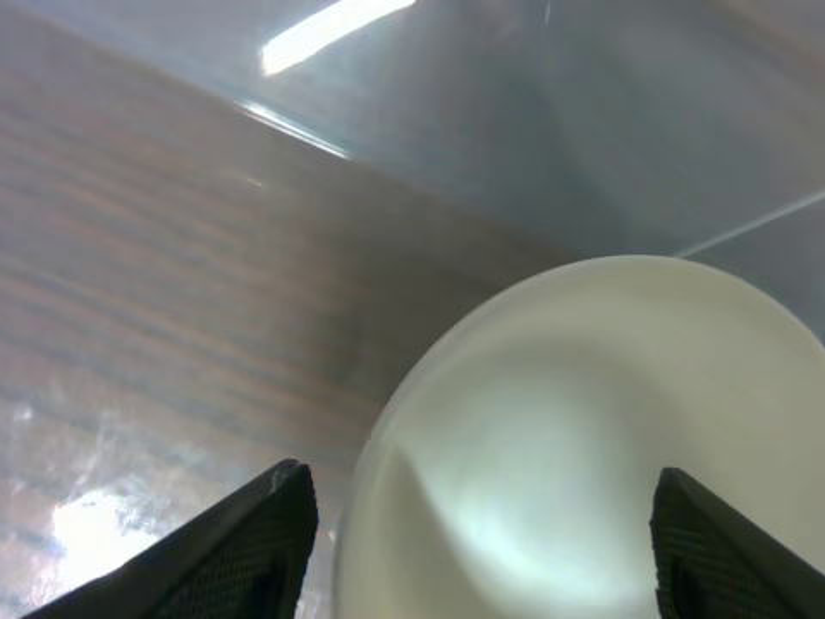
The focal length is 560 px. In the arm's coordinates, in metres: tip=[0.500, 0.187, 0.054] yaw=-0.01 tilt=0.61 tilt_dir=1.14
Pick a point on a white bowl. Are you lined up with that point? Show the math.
White bowl: at (631, 368)
Where the gripper would land if it went straight down: (423, 466)
Gap right in the image ≈ 0.054 m
Gap up in the image ≈ 0.025 m
Image right, in the arm's axes = (cos(yaw), sin(yaw)) = (cos(-0.01), sin(-0.01)) = (1.000, -0.010)
Image up, in the arm's axes = (-sin(yaw), cos(yaw)) = (0.010, 1.000)
Move = gap right × image right + gap up × image up = 0.054 × (1.000, -0.010) + 0.025 × (0.010, 1.000) = (0.054, 0.024) m
New position = tip + move = (0.500, 0.187) + (0.054, 0.024) = (0.554, 0.211) m
Length of the move = √(0.054² + 0.024²) = 0.059 m
Lined up (within 0.02 m)? 0.059 ≥ 0.02, so no
